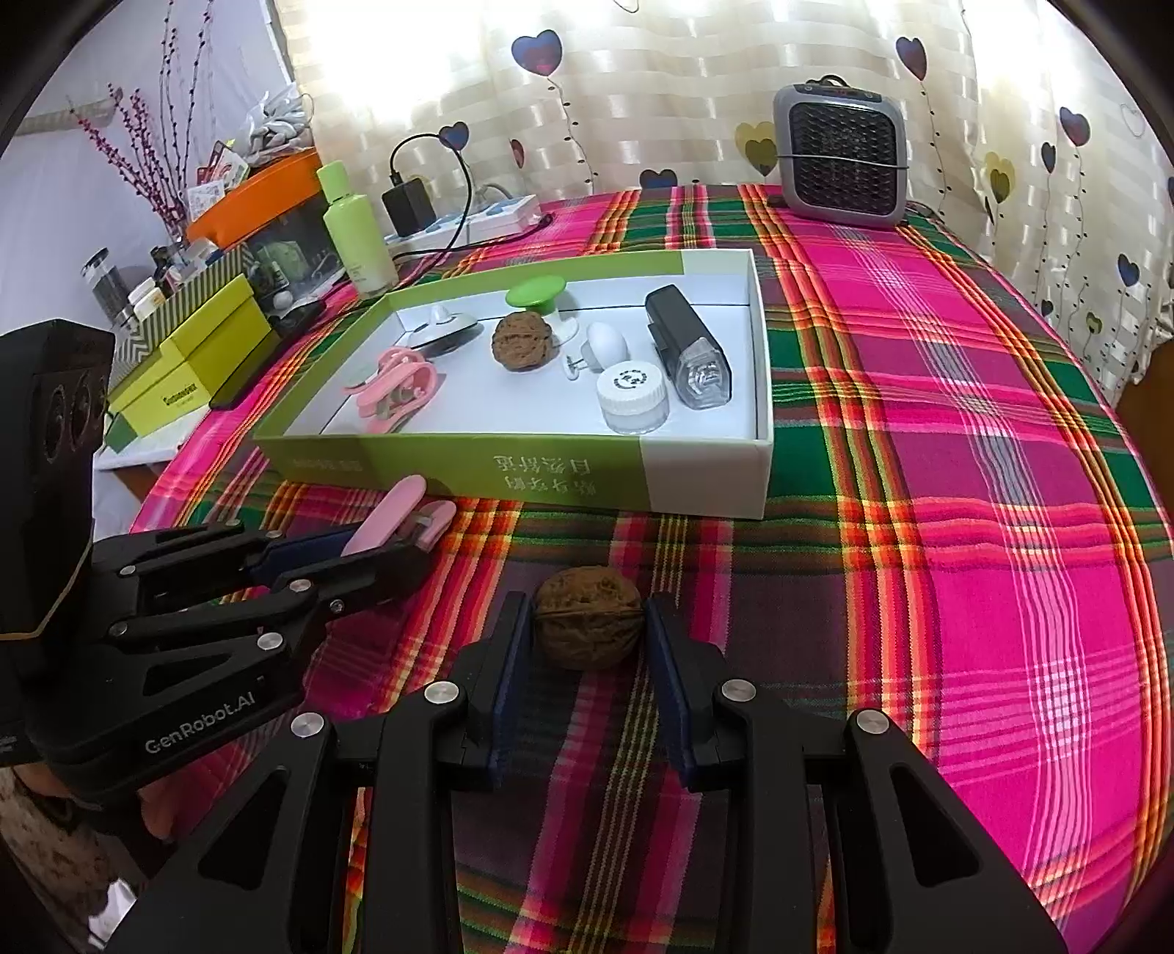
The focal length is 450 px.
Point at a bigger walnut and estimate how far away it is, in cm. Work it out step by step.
Pixel: (523, 346)
Opposite edges: (491, 348), (551, 333)
Size in pixels = sqrt((551 - 491)^2 + (348 - 333)^2) = 62 px
True size ≈ 3.0 cm
Depth = focal length * true size / size in pixels = 450 * 3.0 / 62 = 21.8 cm
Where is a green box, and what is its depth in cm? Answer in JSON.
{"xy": [662, 472], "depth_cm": 13.2}
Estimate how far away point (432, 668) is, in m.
0.131
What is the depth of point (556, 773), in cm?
10.3
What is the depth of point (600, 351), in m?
0.188
